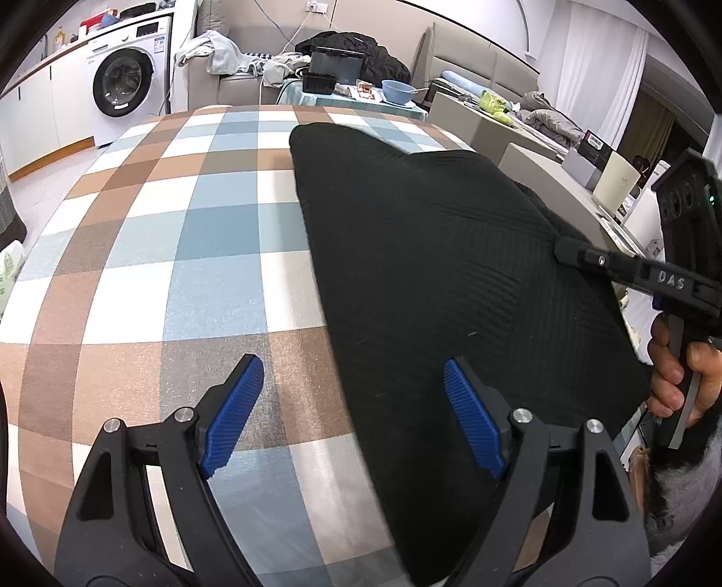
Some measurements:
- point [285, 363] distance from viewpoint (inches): 5.7
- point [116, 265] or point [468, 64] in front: point [116, 265]
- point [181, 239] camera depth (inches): 7.3
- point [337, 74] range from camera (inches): 43.2
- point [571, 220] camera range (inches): 15.1
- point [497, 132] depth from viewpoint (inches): 29.6
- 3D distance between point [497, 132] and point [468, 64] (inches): 108.5
